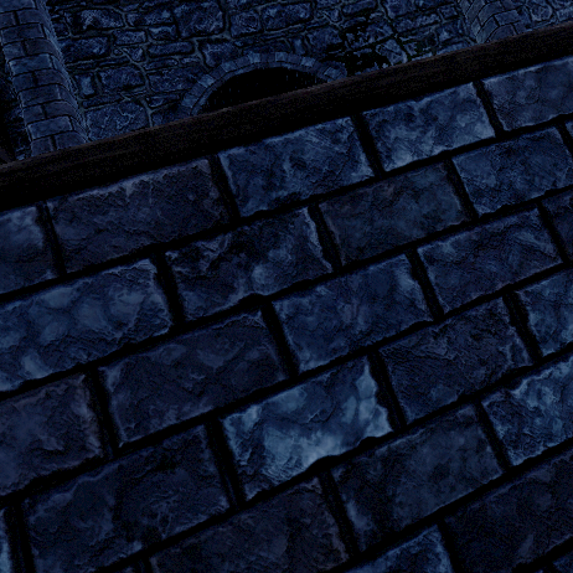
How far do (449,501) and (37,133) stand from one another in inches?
154

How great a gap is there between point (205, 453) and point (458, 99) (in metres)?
1.06

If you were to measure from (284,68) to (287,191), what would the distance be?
21.7 feet

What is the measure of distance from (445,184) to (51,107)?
3.67 meters

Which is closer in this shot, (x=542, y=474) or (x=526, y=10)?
(x=542, y=474)

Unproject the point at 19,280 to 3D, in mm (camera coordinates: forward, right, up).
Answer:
(885, -544, 18)

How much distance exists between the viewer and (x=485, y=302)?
0.93 meters

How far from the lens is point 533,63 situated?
1.02 metres

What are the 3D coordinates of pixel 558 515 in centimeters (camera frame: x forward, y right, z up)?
(88, 61, -51)

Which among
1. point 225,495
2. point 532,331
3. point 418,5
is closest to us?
point 225,495

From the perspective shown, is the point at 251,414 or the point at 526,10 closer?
the point at 251,414

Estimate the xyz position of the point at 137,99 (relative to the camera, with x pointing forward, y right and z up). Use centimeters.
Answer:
(641, -237, 302)

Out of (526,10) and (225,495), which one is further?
(526,10)

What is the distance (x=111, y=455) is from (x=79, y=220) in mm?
490

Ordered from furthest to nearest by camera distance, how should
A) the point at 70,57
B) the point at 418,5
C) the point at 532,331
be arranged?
the point at 418,5
the point at 70,57
the point at 532,331

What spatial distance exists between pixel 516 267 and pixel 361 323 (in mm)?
429

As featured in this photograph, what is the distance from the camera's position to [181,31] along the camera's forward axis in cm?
660

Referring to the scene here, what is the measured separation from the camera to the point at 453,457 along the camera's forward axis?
884mm

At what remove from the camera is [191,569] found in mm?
837

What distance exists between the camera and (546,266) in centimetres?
95

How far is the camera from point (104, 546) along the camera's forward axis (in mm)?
836

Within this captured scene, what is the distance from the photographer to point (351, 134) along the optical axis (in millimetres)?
966

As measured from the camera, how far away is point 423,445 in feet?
2.90
